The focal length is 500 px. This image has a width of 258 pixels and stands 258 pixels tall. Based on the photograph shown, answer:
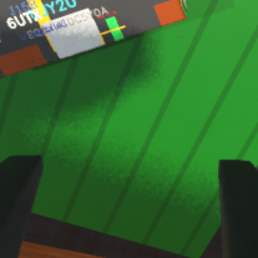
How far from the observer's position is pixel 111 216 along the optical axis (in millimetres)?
280

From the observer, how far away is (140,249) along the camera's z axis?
0.29m

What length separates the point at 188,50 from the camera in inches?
8.50

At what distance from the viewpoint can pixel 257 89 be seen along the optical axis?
0.22 m
